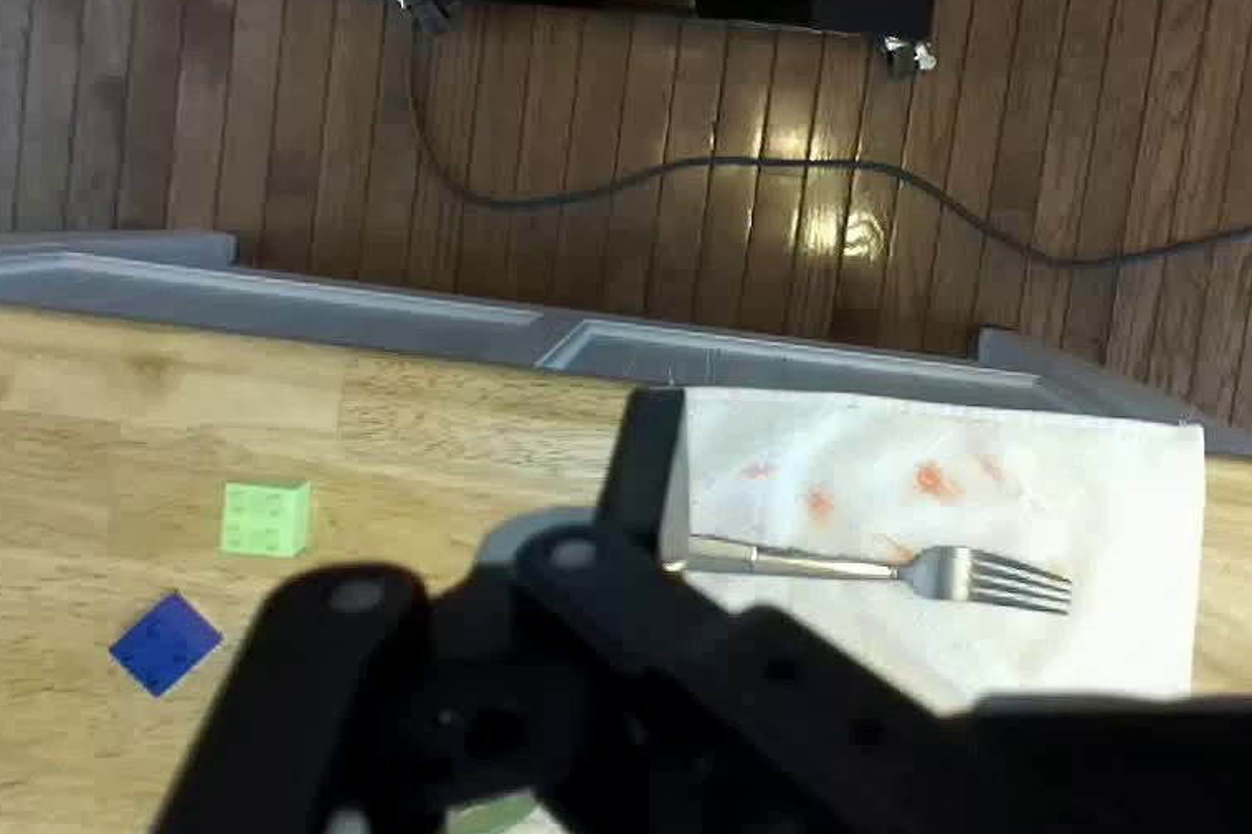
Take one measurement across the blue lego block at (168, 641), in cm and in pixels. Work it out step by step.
True size ≈ 4.3 cm
Endpoints: (131, 676), (199, 613)
Apparent size = sqrt((199 - 131)^2 + (676 - 613)^2) = 93 px
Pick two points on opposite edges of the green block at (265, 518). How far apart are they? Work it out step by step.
True size ≈ 3.9 cm
Endpoints: (221, 516), (307, 521)
Apparent size = sqrt((307 - 221)^2 + (521 - 516)^2) = 86 px
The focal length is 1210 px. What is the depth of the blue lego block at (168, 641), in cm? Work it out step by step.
Distance from the camera = focal length * true size / apparent size = 1210 * 4.3 / 93 = 55.9 cm
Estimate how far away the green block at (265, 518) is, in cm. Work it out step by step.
Distance from the camera = focal length * true size / apparent size = 1210 * 3.9 / 86 = 54.9 cm
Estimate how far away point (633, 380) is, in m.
0.611
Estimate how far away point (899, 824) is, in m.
0.075
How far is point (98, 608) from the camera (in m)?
0.565
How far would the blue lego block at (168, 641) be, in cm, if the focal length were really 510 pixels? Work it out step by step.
Distance from the camera = focal length * true size / apparent size = 510 * 4.3 / 93 = 23.6 cm
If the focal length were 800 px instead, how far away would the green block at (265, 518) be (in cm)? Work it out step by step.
Distance from the camera = focal length * true size / apparent size = 800 * 3.9 / 86 = 36.3 cm
